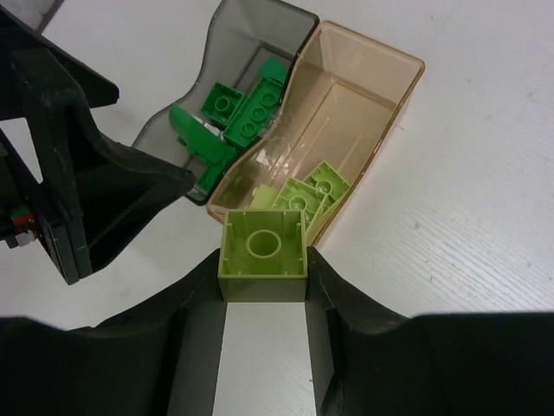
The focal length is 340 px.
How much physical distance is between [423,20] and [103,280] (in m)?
0.372

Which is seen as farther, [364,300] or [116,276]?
[116,276]

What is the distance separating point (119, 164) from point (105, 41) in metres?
0.311

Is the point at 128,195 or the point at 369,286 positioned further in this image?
the point at 369,286

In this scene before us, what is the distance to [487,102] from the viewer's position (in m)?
0.267

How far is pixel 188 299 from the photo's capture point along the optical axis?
0.291 feet

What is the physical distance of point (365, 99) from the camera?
0.948 ft

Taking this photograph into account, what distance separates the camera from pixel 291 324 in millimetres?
278

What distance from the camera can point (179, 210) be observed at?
0.317 metres

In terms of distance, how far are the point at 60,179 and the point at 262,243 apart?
7.4cm

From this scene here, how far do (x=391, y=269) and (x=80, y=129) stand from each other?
0.754ft

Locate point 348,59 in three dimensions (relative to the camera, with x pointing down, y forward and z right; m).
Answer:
(-0.117, 0.263, 0.054)

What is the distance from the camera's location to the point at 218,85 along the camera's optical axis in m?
0.300

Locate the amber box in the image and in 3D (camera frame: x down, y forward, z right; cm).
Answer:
[359,95], at (-9.8, 29.1, 6.9)

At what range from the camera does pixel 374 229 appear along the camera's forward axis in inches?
10.76

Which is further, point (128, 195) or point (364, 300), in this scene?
point (128, 195)

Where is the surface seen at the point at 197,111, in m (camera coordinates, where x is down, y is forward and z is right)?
(-0.087, 0.301, -0.071)

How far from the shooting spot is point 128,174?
0.504 ft
